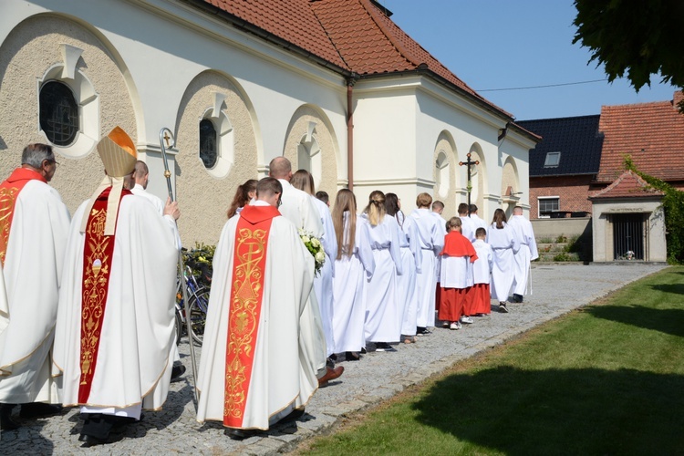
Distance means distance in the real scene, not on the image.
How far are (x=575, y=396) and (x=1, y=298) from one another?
16.5 feet

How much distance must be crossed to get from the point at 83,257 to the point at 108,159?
752 millimetres

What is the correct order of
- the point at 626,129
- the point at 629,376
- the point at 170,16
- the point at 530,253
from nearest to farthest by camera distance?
1. the point at 629,376
2. the point at 170,16
3. the point at 530,253
4. the point at 626,129

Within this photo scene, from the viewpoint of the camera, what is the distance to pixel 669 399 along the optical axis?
21.7 feet

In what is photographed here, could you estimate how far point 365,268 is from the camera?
8.57 meters

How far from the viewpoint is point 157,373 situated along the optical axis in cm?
520

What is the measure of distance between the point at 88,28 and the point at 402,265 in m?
5.49

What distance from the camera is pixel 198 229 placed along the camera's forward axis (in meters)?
12.3

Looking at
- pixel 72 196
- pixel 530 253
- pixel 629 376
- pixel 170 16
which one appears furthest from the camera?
pixel 530 253

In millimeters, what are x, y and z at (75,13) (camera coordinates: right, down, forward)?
(-3589, -2890, 9617)

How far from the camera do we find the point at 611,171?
39.8 m

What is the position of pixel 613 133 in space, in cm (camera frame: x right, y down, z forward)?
(1574, -548, 4147)

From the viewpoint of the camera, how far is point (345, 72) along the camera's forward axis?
16.8 metres

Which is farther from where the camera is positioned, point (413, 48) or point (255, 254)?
point (413, 48)

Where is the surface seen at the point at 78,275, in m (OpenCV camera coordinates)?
(-1.93, 0.35, 5.25)

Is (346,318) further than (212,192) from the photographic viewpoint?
No

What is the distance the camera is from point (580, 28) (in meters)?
4.27

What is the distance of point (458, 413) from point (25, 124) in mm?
6396

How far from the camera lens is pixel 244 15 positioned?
14117mm

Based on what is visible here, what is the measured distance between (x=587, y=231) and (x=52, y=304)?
3113 centimetres

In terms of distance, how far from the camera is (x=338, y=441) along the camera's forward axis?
5.31 meters

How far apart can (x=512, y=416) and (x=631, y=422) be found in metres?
0.96
